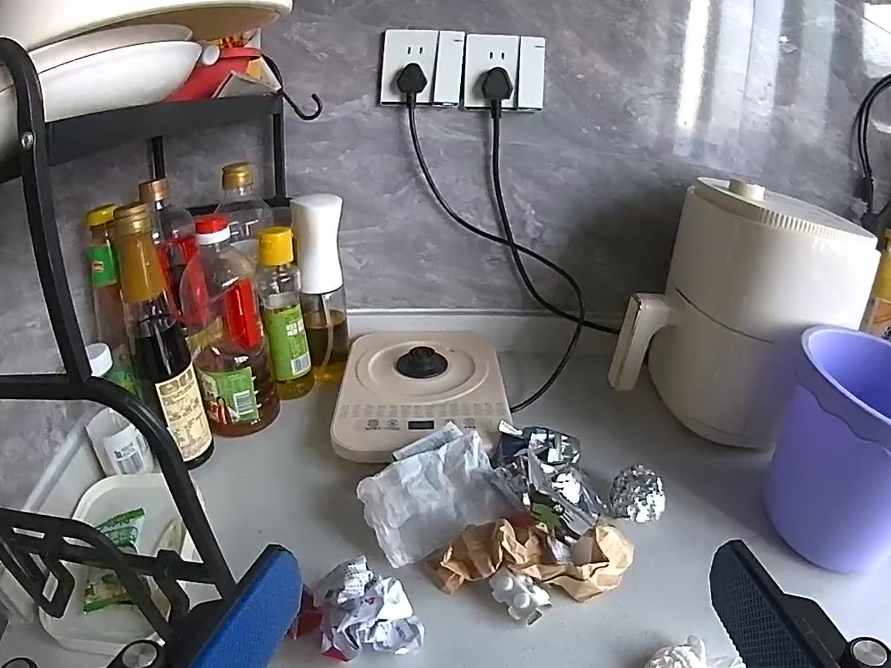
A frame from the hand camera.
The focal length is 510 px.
Of the printed paper wad and the foil ball, how many sit further right in the photo than the foil ball: one or none?
A) one B) none
B)
If your eyes travel up the frame, which of the air fryer or the foil ball is the final one they meet?
A) the foil ball B) the air fryer
B)
Suppose you list the objects from nearest to farthest relative to the camera. Is the printed paper wad listed later than the air fryer?
A) no B) yes
A)
To touch the printed paper wad, would the camera have to travel farther than the air fryer is from it?
A) yes B) no
B)
Turn the image a quarter turn counterclockwise. Which of the air fryer or the foil ball would then be further left?
A) the foil ball B) the air fryer
B)
Which side of the air fryer, right or left, should a spoon go if it must sit between the air fryer and the cream induction cooker in the picture?
A) left B) right
A)
